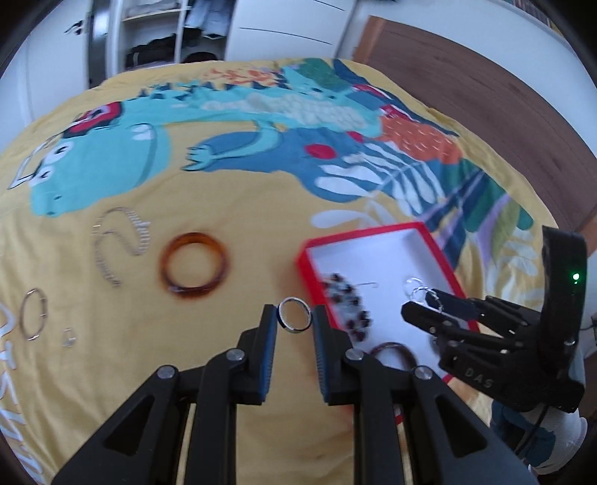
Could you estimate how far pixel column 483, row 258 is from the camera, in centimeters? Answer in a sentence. In camera coordinates, pixel column 483, row 258 has a depth of 34.5 centimeters.
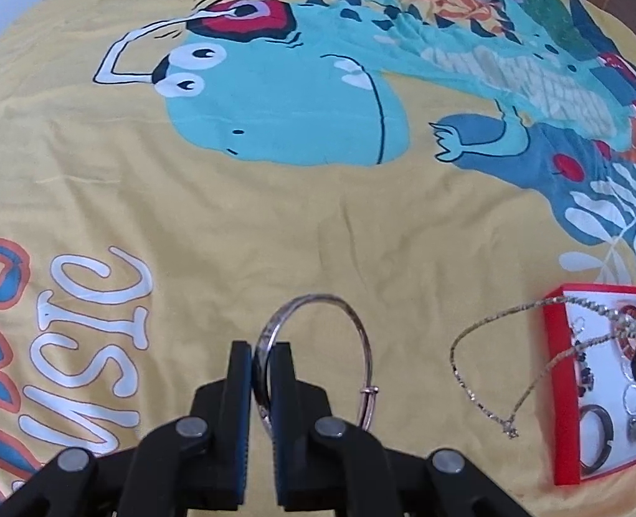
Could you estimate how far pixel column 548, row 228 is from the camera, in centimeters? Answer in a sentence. In camera coordinates, pixel column 548, row 228 has a depth of 41.7 centimeters.
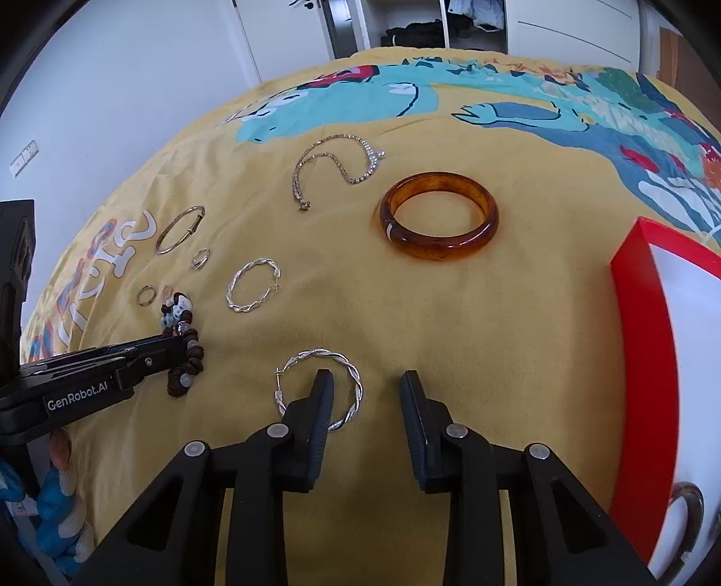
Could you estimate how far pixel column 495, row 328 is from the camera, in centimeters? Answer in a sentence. In camera coordinates, pixel column 495, row 328 has a depth of 11.4 centimeters.
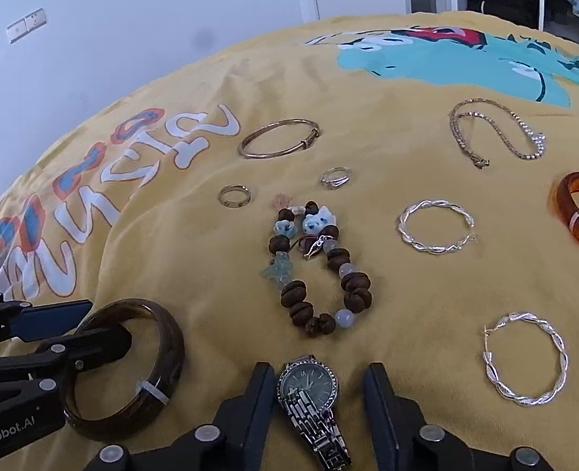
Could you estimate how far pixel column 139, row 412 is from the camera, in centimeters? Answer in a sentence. In camera coordinates, pixel column 139, row 412 has a depth of 10.3 centimeters.
